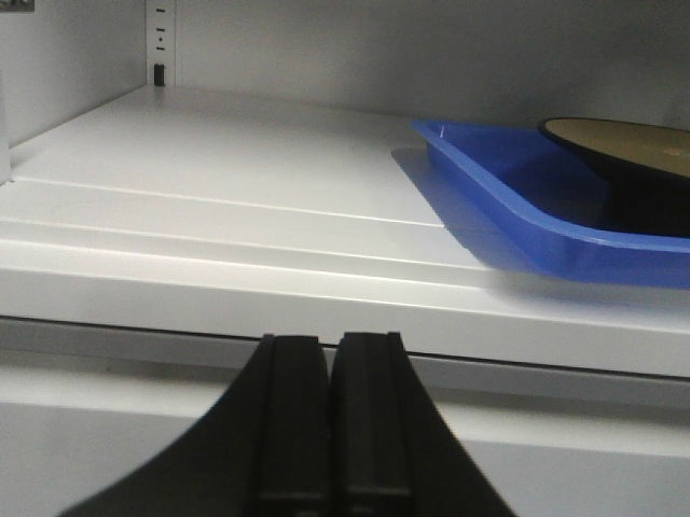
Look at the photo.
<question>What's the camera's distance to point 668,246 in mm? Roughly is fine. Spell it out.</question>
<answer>two hundred thirty-six millimetres</answer>
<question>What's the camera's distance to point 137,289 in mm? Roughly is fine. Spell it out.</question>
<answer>two hundred nineteen millimetres</answer>
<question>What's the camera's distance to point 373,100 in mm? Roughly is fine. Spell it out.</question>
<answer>six hundred thirty-nine millimetres</answer>
